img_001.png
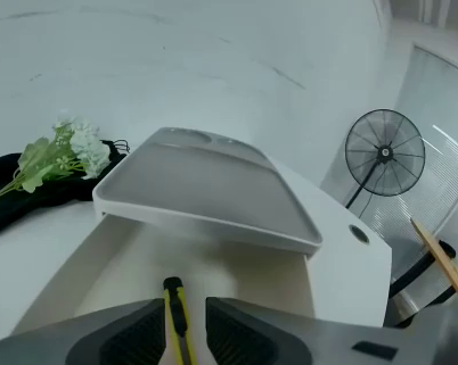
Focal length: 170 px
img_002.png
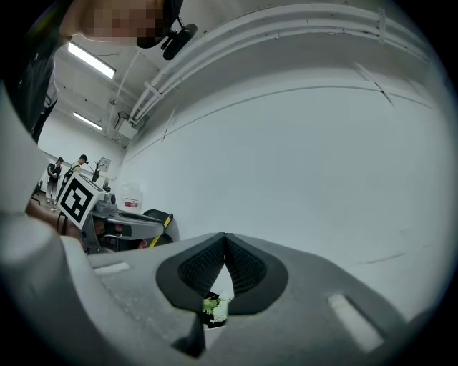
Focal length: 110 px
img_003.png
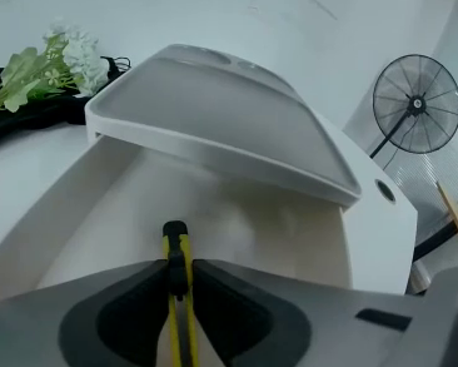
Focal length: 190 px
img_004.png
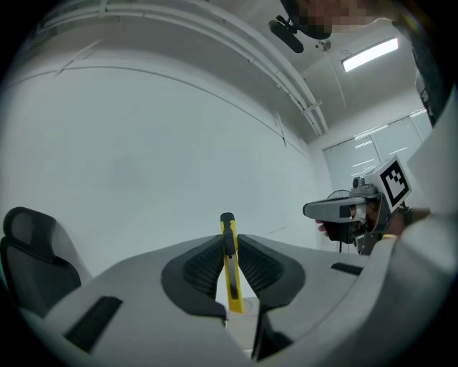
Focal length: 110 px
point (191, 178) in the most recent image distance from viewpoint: 51.2 cm.
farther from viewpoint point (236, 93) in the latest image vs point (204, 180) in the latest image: Point (236, 93) in the latest image.
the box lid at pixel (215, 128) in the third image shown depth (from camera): 11.4 cm.
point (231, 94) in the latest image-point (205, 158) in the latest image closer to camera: Point (205, 158) in the latest image.
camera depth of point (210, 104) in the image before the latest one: 13.4 cm.
